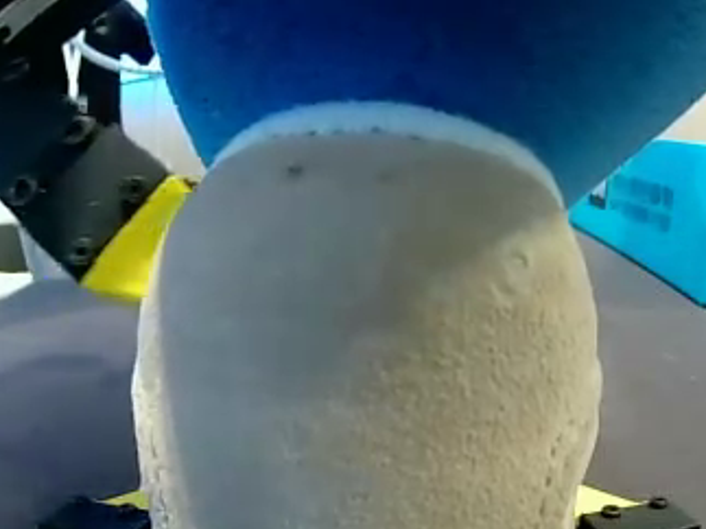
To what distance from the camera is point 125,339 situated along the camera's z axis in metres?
0.272

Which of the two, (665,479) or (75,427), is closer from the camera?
(665,479)

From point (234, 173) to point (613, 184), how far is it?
1.856 feet

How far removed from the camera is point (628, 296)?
0.344m

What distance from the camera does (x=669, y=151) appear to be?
14.52 inches

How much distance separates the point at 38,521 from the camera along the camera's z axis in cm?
12.0

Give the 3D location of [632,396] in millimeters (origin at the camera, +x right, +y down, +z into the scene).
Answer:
(145, 65, 199)

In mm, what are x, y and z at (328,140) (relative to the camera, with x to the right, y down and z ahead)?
(-3, -15, 54)

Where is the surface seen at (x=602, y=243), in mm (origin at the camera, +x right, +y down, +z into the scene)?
(315, -33, 524)

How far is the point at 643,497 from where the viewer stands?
131mm

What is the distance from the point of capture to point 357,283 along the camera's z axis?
50 mm

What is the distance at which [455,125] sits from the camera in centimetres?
5.5

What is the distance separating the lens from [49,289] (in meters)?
0.375

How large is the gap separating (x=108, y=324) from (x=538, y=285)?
31.7cm

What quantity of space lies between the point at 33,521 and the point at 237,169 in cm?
16.0

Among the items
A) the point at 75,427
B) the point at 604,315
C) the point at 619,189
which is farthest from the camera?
the point at 619,189

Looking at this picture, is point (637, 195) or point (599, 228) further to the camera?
point (599, 228)

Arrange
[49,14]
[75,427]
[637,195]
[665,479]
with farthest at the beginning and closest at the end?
[637,195] → [75,427] → [665,479] → [49,14]

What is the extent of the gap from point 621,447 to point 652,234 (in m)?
0.334

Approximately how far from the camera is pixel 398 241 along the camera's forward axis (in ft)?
0.166

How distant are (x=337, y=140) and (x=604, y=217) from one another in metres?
0.574

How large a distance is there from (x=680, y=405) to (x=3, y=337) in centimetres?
44.3

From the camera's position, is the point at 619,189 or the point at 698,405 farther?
the point at 619,189
